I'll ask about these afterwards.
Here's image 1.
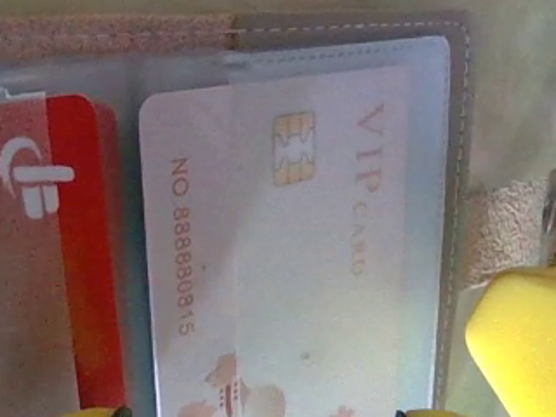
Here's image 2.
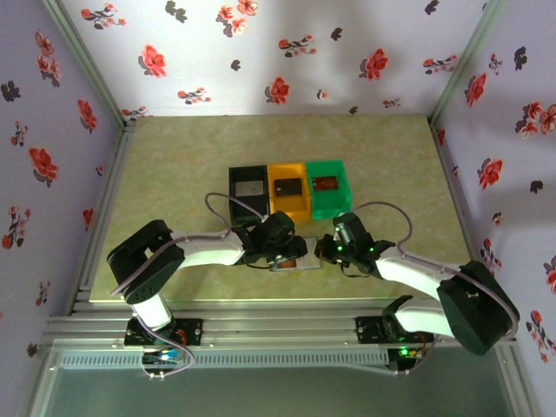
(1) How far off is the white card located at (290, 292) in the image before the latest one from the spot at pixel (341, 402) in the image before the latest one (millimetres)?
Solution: 29
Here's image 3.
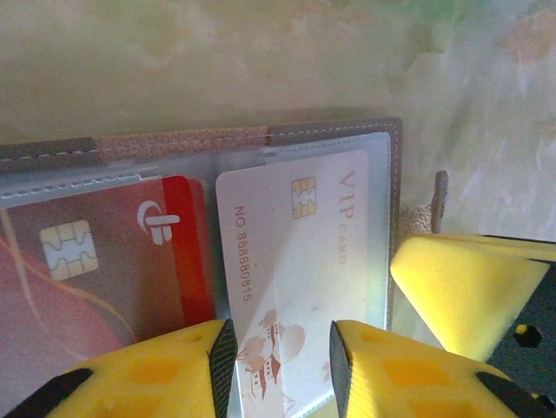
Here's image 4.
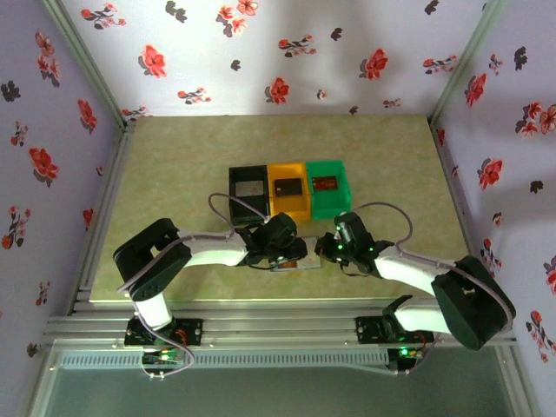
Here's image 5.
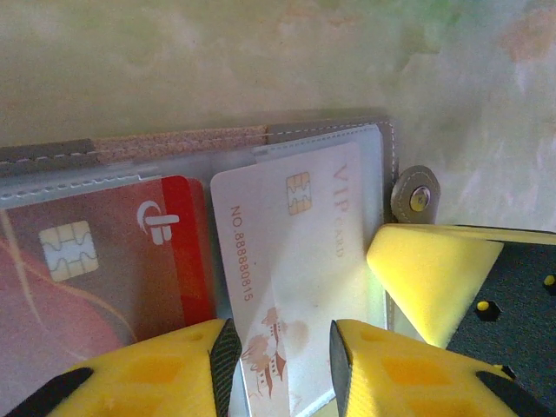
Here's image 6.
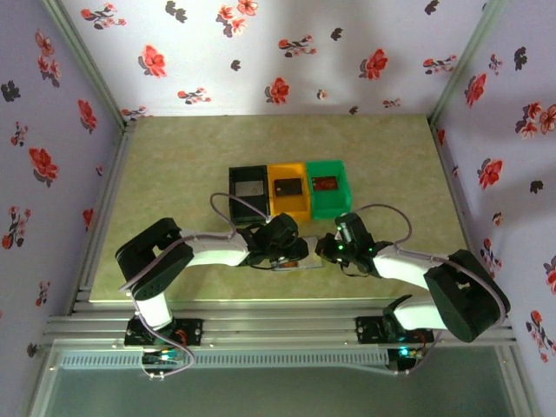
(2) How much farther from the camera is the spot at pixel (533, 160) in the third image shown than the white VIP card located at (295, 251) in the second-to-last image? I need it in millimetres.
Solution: 122
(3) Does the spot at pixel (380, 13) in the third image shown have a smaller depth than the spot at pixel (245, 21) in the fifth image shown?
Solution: no
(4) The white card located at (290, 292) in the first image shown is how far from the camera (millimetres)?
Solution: 116
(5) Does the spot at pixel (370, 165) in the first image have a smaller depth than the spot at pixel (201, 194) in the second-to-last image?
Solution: no
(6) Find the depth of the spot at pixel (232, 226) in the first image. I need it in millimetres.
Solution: 105
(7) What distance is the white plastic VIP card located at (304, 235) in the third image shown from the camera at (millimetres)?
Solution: 103
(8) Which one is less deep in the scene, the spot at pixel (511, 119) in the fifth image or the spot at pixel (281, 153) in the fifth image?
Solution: spot at pixel (281, 153) in the fifth image
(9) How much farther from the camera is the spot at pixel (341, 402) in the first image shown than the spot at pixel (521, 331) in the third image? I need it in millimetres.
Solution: 46
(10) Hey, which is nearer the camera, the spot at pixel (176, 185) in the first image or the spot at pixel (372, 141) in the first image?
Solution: spot at pixel (176, 185) in the first image
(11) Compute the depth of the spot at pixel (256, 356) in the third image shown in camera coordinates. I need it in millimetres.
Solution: 100
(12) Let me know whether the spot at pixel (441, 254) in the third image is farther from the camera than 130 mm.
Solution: no
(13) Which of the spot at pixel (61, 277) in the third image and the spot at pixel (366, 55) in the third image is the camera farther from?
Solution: spot at pixel (366, 55) in the third image
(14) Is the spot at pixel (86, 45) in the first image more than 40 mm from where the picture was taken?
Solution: yes
